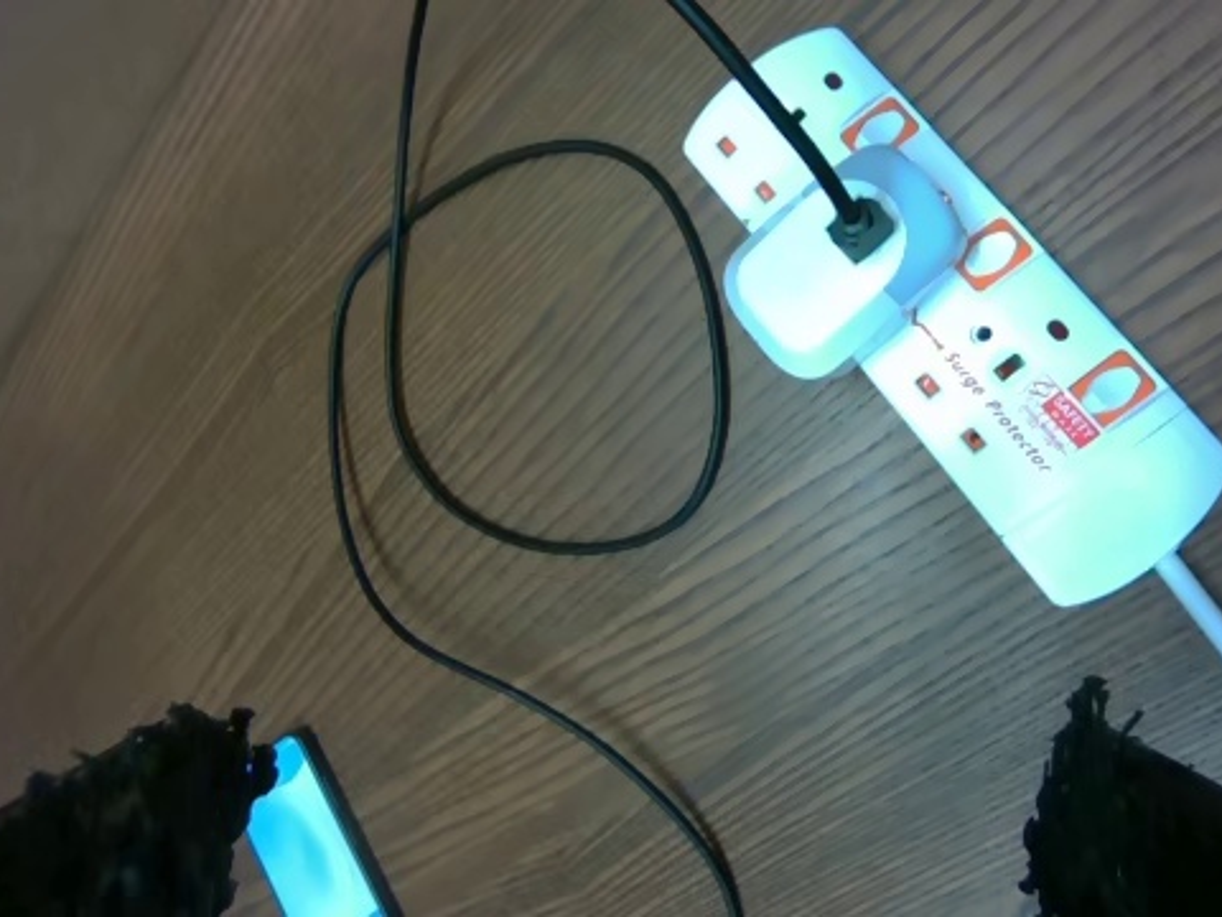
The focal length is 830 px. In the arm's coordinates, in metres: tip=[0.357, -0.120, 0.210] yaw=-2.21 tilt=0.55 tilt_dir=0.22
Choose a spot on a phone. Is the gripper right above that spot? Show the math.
Phone: at (311, 849)
Spot straight below the gripper: (914, 510)
Error right in the picture ≈ -0.297 m
Error up in the picture ≈ -0.200 m
Picture right, in the arm's axes = (cos(yaw), sin(yaw)) = (cos(-2.21), sin(-2.21)) = (-0.597, -0.803)
Picture up, in the arm's axes = (-sin(yaw), cos(yaw)) = (0.803, -0.597)
Move = error right · picture right + error up · picture up = -0.297 · (-0.597, -0.803) + (-0.200) · (0.803, -0.597) = (0.017, 0.358) m
New position = tip + move = (0.357, -0.120) + (0.017, 0.358) = (0.374, 0.238) m
Distance to move = √(0.017² + 0.358²) = 0.358 m
Lined up (within 0.02 m)? 0.358 ≥ 0.02, so no
